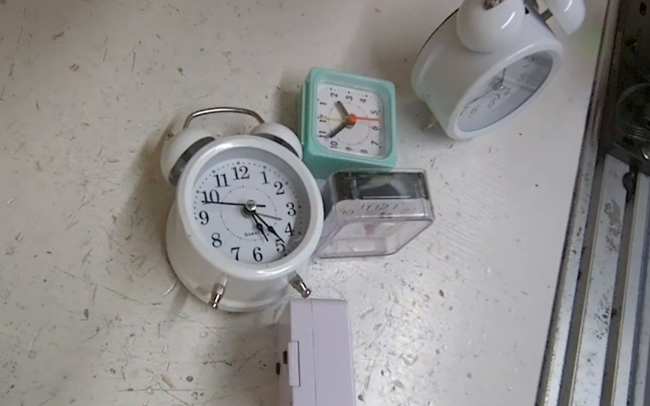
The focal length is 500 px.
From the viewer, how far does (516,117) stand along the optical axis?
415mm

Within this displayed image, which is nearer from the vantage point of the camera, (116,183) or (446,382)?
(116,183)

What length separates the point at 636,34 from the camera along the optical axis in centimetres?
47.3

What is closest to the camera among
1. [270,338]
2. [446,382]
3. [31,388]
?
[31,388]

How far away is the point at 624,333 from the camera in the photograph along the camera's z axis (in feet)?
1.209

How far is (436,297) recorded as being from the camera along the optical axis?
13.03 inches

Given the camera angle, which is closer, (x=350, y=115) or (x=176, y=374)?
(x=176, y=374)

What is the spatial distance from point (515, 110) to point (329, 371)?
233mm

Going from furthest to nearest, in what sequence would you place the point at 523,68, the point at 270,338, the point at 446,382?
1. the point at 523,68
2. the point at 446,382
3. the point at 270,338

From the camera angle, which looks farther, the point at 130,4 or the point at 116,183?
the point at 130,4

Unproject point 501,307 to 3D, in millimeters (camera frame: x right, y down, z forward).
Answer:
(114, 66, 345)

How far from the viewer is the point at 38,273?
254mm

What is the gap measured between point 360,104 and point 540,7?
0.113 m

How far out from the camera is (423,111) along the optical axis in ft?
1.269

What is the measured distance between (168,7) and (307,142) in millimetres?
138

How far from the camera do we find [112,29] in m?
0.327

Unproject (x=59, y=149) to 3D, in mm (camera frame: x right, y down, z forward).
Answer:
(-158, -29, 284)

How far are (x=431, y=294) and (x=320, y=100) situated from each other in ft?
0.448

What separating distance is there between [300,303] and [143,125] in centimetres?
15.3

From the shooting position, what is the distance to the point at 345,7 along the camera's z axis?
1.309 feet

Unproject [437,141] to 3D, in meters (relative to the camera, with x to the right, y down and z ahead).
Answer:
(0.077, -0.039, 0.380)

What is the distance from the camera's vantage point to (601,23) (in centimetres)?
49.2
